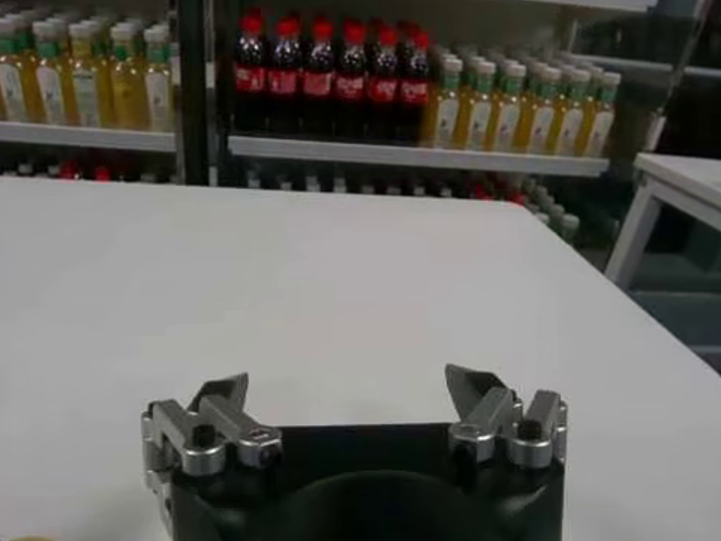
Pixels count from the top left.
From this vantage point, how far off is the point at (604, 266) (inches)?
48.2 in.
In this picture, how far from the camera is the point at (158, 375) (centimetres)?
32.5 cm.
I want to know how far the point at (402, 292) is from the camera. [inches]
17.9 in.
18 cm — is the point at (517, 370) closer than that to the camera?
No.
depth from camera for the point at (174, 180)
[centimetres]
122.5 cm.
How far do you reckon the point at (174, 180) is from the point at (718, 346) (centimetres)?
171.6 cm.
